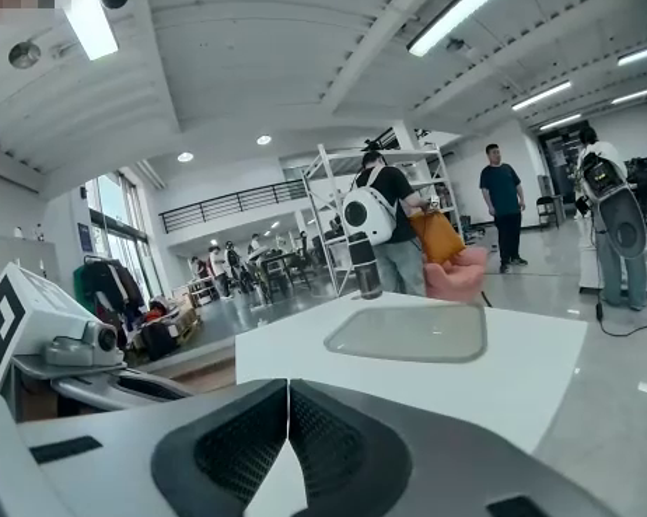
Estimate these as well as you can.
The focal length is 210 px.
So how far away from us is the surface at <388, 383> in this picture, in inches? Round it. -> Depth: 13 in.
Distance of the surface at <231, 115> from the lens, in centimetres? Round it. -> Approximately 224 cm.
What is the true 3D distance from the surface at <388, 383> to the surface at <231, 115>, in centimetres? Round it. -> Somewhere around 303 cm.
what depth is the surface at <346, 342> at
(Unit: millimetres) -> Roughly 498 mm.
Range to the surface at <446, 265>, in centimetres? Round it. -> Roughly 201 cm.
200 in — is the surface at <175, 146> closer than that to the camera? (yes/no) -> Yes
